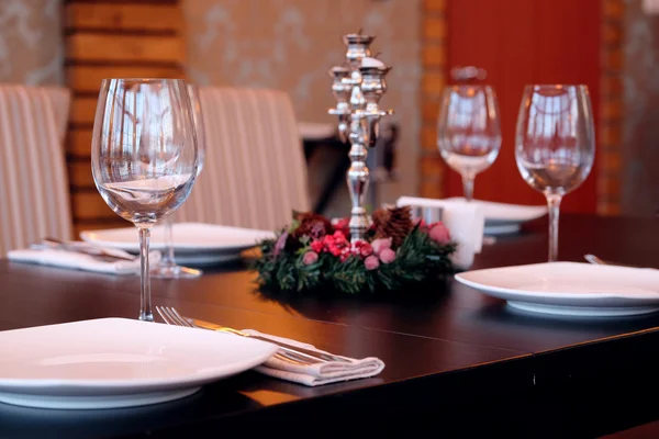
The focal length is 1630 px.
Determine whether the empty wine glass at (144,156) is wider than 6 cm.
yep
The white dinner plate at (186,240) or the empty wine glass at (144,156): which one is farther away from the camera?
the white dinner plate
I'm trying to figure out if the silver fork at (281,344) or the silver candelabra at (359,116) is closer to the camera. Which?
the silver fork
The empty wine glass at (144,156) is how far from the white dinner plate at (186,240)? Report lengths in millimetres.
812 mm
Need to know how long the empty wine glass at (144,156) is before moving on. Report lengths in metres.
0.214 m
